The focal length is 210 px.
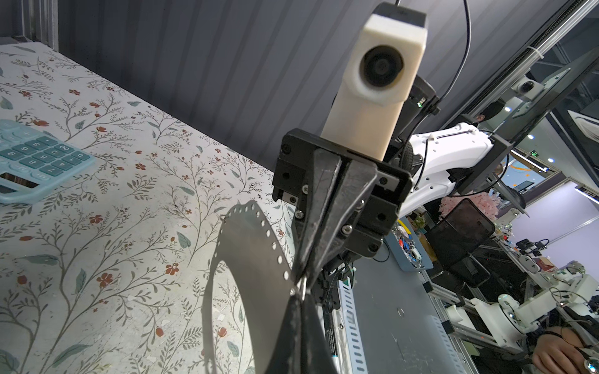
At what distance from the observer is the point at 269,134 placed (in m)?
0.65

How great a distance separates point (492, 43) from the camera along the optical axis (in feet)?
1.75

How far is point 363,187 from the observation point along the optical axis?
0.427ft

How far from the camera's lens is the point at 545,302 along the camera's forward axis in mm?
711

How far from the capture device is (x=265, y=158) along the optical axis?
2.304 ft

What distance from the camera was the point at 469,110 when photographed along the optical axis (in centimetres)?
61.5

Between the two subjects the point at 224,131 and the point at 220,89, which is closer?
the point at 220,89

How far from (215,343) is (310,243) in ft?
0.94

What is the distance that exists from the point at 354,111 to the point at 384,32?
0.05 meters

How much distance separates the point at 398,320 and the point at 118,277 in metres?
0.60

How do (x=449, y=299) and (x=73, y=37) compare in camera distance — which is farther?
(x=449, y=299)

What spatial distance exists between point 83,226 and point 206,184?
0.21 meters

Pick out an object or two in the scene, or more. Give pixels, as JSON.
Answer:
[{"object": "keyring", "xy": [250, 259]}]

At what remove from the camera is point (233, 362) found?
28.9 centimetres

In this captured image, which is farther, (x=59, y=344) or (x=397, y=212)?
(x=59, y=344)

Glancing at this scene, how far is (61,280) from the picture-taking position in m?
0.25

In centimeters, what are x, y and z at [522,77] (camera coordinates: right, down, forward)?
(59.0, -27.2, 55.8)

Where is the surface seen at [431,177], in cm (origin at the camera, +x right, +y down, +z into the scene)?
(24.8, -1.7, 39.6)
